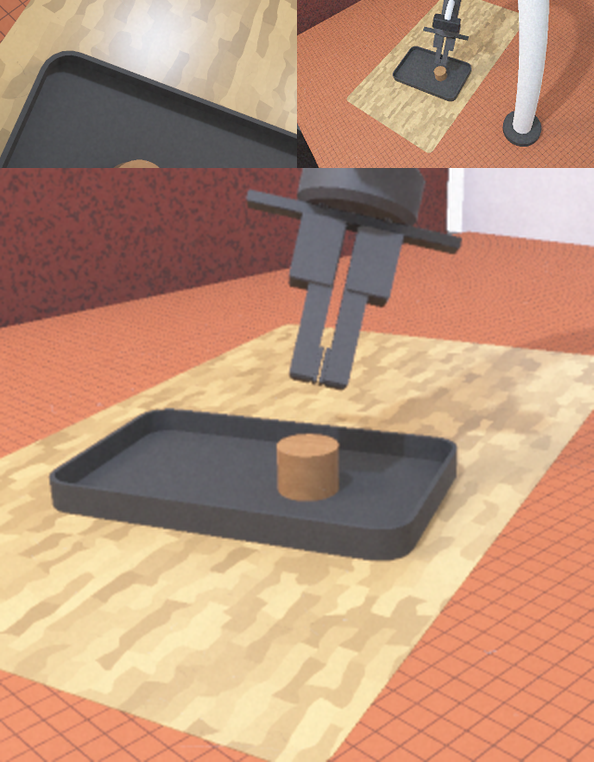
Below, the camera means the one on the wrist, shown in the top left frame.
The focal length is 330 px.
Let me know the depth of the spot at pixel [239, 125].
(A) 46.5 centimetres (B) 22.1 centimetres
B
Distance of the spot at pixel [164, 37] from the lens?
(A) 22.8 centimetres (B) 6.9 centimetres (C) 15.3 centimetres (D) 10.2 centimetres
A
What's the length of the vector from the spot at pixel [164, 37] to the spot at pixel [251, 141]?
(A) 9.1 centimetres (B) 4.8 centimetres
A
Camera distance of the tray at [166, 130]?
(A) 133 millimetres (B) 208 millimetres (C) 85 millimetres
B
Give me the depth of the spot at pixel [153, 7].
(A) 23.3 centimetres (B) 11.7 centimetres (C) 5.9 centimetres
A
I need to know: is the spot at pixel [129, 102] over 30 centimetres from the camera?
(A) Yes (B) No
B
